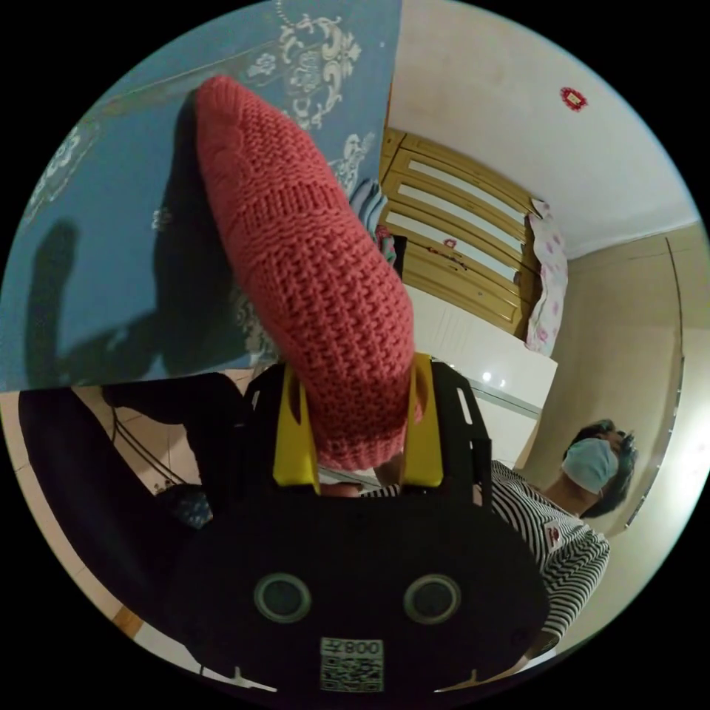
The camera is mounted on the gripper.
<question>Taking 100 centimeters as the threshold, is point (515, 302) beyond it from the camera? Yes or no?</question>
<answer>yes</answer>
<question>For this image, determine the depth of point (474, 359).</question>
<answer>roughly 229.8 centimeters</answer>
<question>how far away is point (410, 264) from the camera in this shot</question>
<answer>roughly 227.3 centimeters</answer>
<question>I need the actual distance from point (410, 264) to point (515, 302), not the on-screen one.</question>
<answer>roughly 152.5 centimeters</answer>
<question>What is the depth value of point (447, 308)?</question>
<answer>roughly 226.3 centimeters</answer>
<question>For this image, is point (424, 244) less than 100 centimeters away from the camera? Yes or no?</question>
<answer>no</answer>
